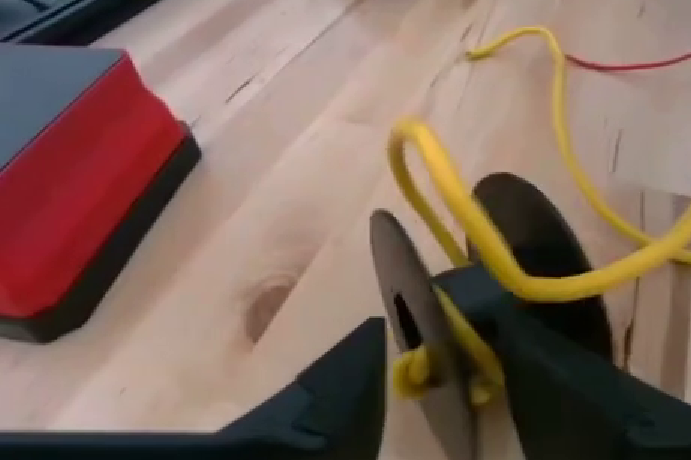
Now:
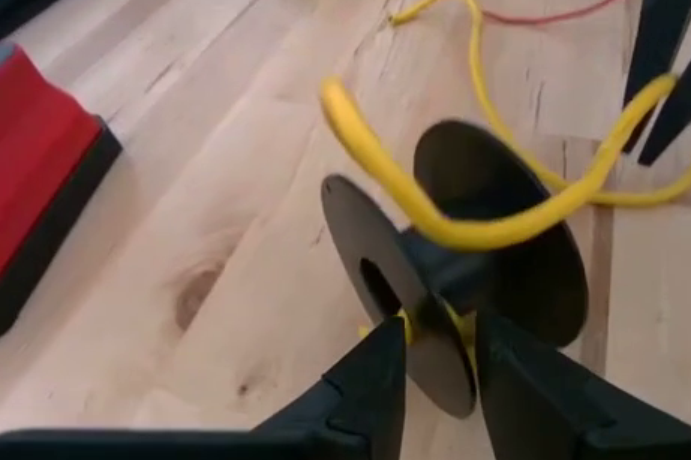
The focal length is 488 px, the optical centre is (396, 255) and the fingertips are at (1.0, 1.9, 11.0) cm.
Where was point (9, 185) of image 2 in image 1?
[100, 185]
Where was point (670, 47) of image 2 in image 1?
out of view
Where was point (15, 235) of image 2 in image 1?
[100, 233]
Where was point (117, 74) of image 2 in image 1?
[199, 83]
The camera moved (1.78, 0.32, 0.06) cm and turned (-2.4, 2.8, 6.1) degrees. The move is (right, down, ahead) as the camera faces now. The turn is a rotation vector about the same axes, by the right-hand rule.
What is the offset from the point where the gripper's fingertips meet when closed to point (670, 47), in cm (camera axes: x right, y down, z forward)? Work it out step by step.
Same point in image 1: out of view, so can't triangulate
Estimated depth ~ 12.7 cm
Right of the camera = (x - centre x) * depth / focal length = (670 - 396) * 12.7 / 488 = 7.1 cm
Down from the camera = (y - centre y) * depth / focal length = (47 - 255) * 12.7 / 488 = -5.4 cm
Offset = (right, down, depth) - fingertips = (7.1, -5.4, 12.7) - (1.0, 1.9, 11.0) = (6.1, -7.3, 1.7) cm
Between the fingers? no
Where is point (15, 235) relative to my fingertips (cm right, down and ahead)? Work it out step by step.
Same point in image 1: (100, 233)
Lens distortion: small
Corrected for the turn = (100, 233) rotated by (2.4, -2.8, -6.1) degrees = (64, 245)
Parallax in x = 64 - 15 = 49 px
Pixels from centre = 64 - 396 = -332 px
Depth = (focal length * move right - pixels from centre * move ahead) / parallax = (488 * 1.78 - (-332) * 0.06) / 49 = (868.64 - (-19.92)) / 49 = 888.56 / 49 = 18.1 cm
Right of the camera ~ -14.4 cm
Down from the camera ~ -0.7 cm
Offset = (right, down, depth) - fingertips = (-14.4, -0.7, 18.1) - (1.0, 1.9, 11.0) = (-15.4, -2.6, 7.1) cm
Between the fingers? no
